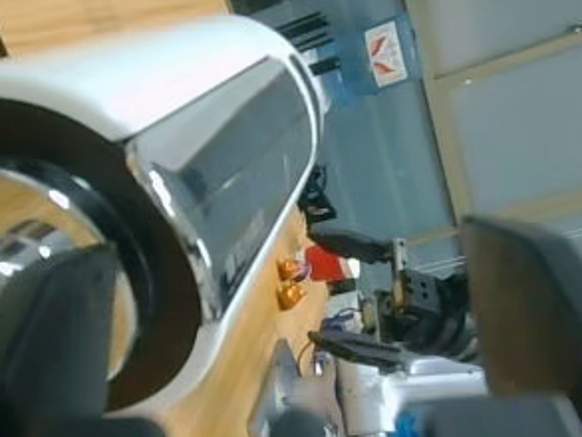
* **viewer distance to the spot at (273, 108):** 228 millimeters
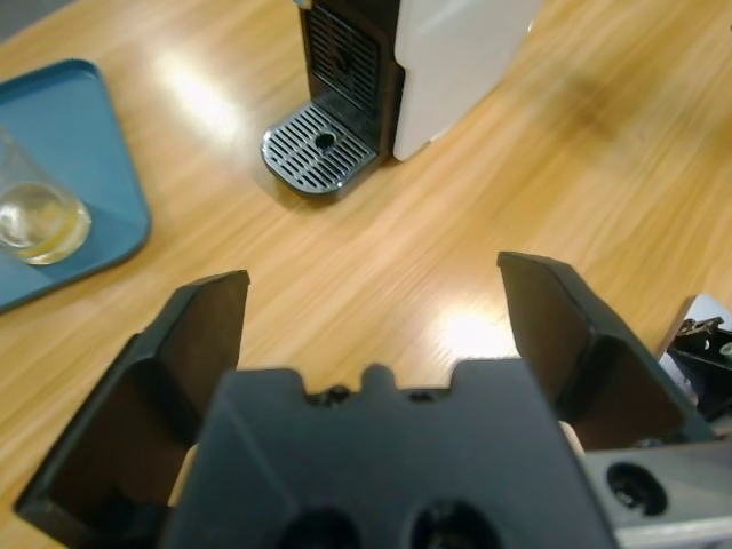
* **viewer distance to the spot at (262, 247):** 278 millimeters
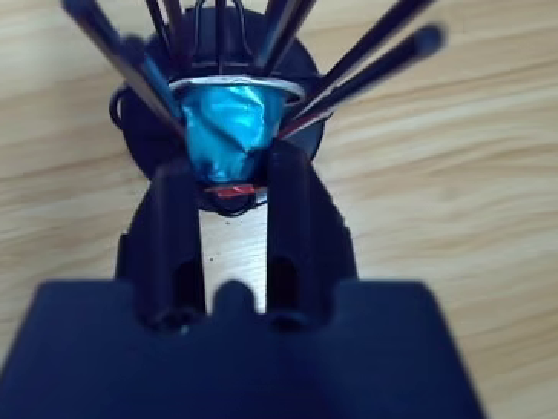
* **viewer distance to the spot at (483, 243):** 284 millimeters
